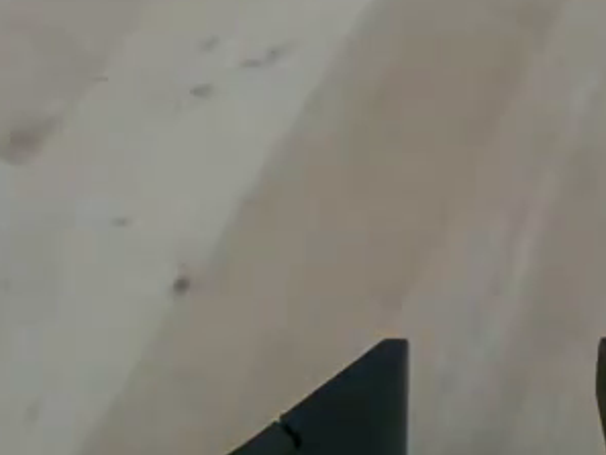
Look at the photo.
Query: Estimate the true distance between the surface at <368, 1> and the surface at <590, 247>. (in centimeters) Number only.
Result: 9.1
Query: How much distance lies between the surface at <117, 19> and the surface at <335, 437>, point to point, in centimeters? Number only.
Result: 14.2
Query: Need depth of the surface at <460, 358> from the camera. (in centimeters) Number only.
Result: 15.9
